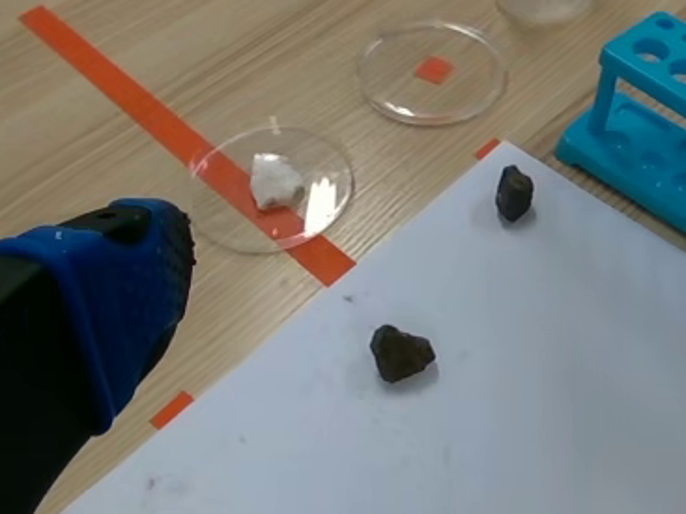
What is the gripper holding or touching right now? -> The gripper doesn't appear to be holding or touching anything.
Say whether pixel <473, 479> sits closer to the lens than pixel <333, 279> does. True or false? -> true
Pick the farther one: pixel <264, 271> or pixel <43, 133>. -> pixel <43, 133>
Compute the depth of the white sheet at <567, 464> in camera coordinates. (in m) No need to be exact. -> roughly 0.31 metres
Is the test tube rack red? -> No, the rack is blue.
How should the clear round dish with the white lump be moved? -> Keep it level and grip it gently.
